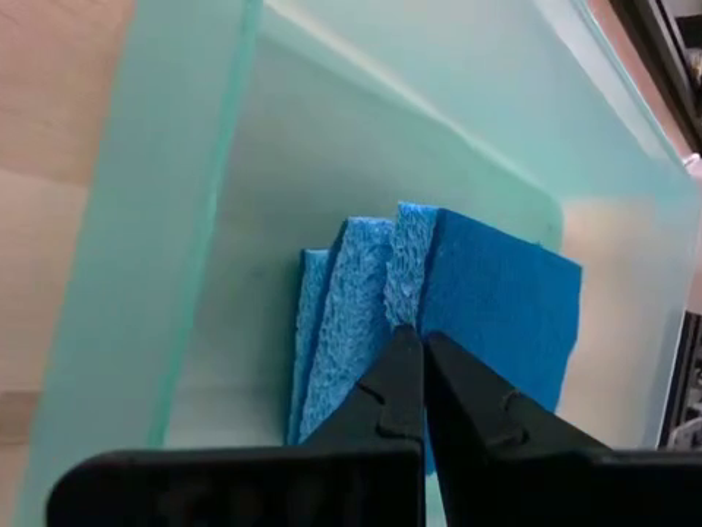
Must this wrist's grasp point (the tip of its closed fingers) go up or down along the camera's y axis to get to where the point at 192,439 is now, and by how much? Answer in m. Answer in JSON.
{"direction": "down", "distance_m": 0.030}

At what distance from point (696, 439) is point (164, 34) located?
65.4 centimetres

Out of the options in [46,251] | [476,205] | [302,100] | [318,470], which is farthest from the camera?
[476,205]

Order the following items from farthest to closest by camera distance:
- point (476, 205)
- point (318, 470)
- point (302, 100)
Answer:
1. point (476, 205)
2. point (302, 100)
3. point (318, 470)

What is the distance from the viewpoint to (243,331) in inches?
5.60

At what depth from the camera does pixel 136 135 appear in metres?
0.115

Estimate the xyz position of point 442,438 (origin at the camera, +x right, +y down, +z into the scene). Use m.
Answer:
(0.016, 0.031, 0.081)

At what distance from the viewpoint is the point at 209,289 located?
0.437 ft

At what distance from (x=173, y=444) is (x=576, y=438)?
0.111 metres

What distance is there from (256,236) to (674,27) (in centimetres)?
33.8

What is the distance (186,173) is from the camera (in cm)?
12.4

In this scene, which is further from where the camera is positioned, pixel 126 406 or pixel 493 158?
pixel 493 158

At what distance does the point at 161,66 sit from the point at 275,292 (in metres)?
0.068

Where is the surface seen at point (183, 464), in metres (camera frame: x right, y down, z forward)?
(-0.012, 0.015, 0.036)

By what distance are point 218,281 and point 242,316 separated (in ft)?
0.044

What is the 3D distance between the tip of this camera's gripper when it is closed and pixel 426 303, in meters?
0.011

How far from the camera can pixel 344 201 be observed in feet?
0.529

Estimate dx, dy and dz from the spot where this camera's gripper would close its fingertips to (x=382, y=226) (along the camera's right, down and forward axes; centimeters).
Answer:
(-0.9, -3.0, 1.9)

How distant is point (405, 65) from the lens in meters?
0.172

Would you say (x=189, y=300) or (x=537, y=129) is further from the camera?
(x=537, y=129)

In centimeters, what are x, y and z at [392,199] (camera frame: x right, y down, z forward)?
(1.6, -2.4, 17.7)

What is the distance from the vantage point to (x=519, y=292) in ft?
0.437

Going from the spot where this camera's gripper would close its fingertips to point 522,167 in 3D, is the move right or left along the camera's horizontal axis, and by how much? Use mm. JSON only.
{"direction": "right", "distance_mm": 72}

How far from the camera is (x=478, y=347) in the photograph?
123 mm

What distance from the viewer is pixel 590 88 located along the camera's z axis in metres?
0.282

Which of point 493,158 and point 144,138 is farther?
point 493,158
